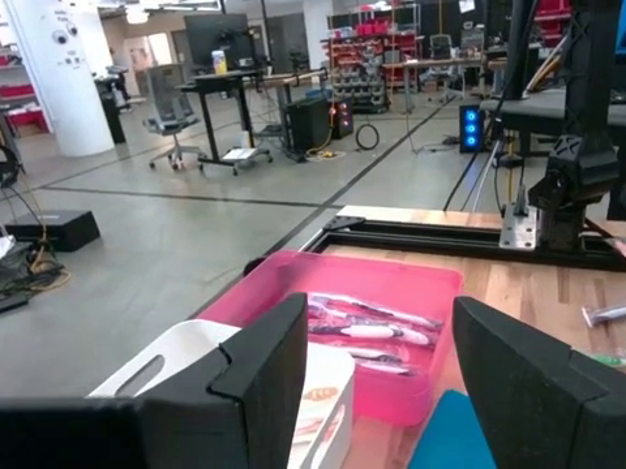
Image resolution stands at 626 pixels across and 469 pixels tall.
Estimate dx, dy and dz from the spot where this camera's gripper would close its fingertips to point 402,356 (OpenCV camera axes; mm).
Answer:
(79, 112, 342)

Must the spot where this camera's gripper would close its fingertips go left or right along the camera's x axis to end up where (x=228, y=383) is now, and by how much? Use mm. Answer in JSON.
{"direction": "left", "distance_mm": 30}

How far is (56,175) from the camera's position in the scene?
516.0cm

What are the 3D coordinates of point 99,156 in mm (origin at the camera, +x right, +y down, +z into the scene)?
(-2791, -1019, 5735)

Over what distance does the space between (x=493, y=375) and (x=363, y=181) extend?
3.672 m

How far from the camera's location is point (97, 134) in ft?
18.862

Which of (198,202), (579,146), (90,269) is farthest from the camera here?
(198,202)

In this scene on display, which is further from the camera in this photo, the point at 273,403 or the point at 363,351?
the point at 363,351

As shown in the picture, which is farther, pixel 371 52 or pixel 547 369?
pixel 371 52

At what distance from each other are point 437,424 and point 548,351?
339 mm

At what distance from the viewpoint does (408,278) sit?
1.816 feet

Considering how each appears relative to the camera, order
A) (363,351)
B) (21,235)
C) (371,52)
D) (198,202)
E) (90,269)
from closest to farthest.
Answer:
(363,351)
(90,269)
(21,235)
(198,202)
(371,52)

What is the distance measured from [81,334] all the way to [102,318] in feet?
0.419

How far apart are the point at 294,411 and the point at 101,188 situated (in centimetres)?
497.0

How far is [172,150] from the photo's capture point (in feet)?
16.431

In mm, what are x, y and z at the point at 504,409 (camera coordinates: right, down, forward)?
(36, 33, 77)

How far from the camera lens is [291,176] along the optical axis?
4085 millimetres

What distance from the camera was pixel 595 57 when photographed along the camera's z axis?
1.522 feet

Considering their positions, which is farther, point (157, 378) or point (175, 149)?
point (175, 149)

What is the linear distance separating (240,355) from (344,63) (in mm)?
6002

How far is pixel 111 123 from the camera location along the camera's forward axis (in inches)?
235.74

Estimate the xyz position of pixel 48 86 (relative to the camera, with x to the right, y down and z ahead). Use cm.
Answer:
(-321.7, -180.8, 536.6)

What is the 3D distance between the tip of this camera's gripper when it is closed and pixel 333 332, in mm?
403

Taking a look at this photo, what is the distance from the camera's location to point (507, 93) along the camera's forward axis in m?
1.019

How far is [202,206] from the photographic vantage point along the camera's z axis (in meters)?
3.664

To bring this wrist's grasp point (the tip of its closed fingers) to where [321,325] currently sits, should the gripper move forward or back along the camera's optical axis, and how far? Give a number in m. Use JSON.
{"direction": "forward", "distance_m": 0.406}

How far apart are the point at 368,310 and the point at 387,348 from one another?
7.2 centimetres
